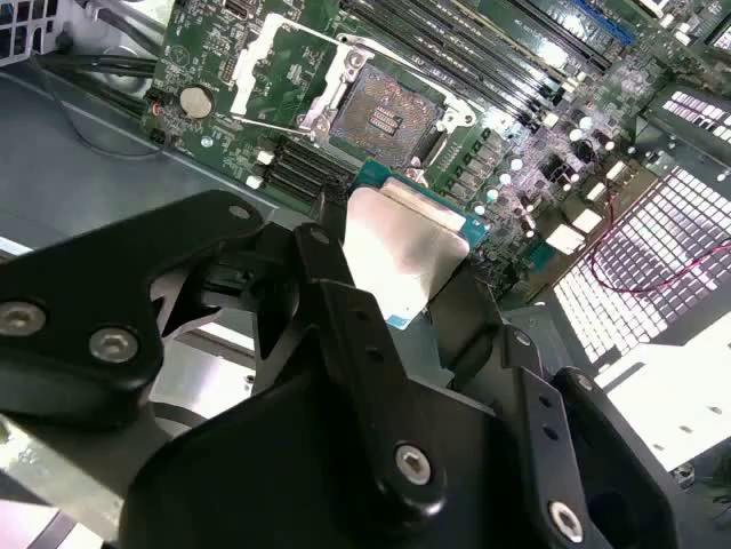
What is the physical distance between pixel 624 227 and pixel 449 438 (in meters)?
0.275

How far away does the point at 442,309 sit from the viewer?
151 millimetres

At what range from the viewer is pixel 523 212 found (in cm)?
33.8

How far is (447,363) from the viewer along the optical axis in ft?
0.445

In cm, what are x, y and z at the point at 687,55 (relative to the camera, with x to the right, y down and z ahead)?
(17.4, -11.6, 24.1)

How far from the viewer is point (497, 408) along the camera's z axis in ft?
0.308

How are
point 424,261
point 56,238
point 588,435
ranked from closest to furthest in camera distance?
point 588,435 < point 424,261 < point 56,238

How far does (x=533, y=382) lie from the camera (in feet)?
0.312

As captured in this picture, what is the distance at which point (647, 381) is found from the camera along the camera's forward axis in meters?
0.242

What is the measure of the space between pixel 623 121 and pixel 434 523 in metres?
0.316

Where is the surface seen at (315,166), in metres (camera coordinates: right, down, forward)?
(-0.033, -0.074, 0.319)

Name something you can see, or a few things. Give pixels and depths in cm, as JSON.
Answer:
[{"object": "cpu cover", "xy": [276, 70], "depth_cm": 28.4}]

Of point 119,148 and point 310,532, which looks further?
point 119,148

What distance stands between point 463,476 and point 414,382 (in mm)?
20

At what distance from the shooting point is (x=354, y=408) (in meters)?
0.066

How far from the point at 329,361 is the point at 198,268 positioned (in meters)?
0.037

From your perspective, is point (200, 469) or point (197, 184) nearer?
point (200, 469)

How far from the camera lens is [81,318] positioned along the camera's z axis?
2.43 inches
